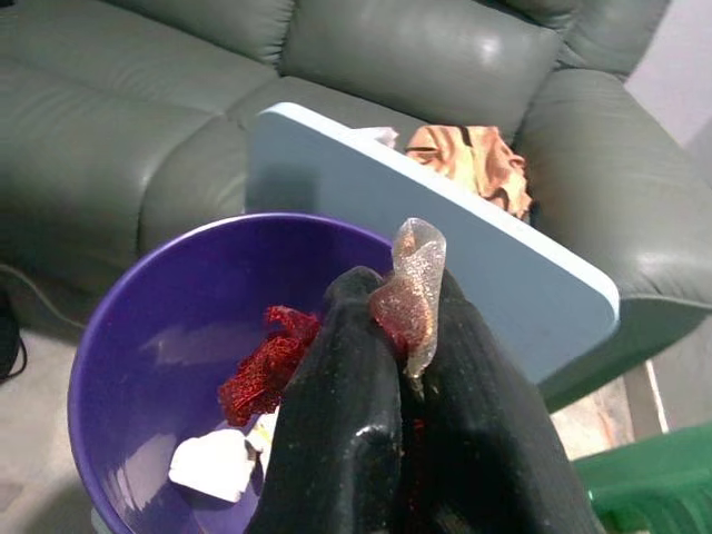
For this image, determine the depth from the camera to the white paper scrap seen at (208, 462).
492 mm.

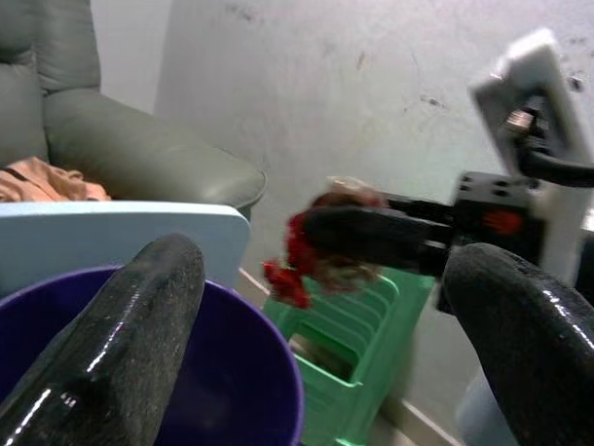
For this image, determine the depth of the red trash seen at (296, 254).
220 mm.

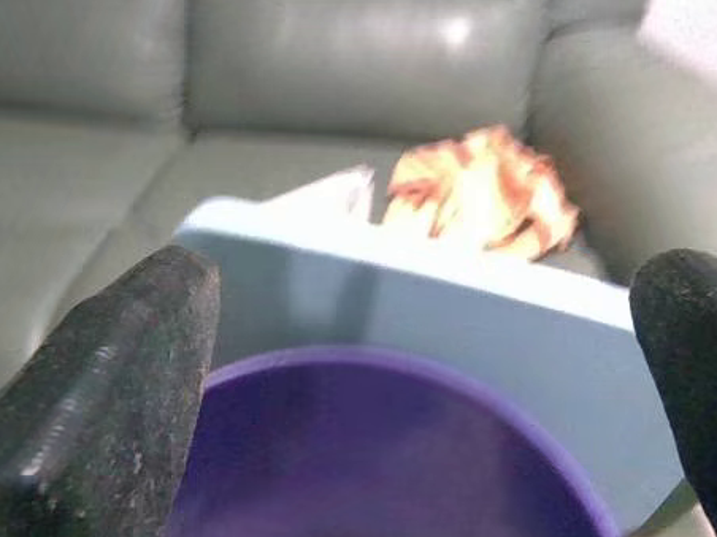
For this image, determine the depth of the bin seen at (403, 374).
402 mm.

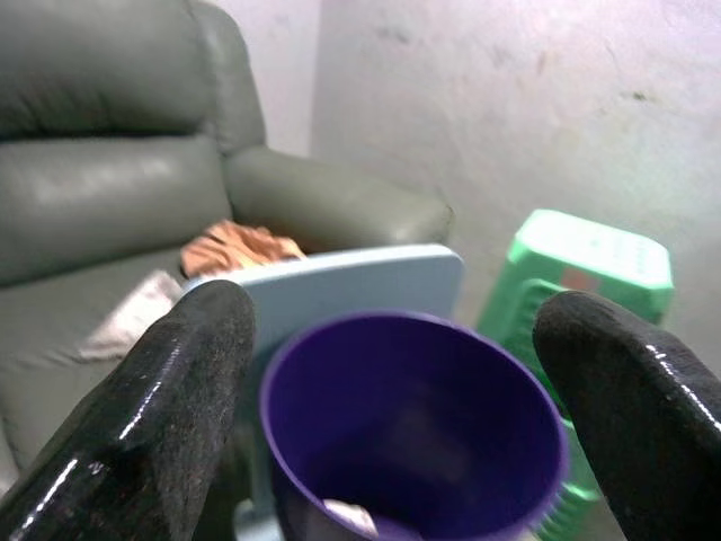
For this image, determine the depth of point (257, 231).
1000 mm.

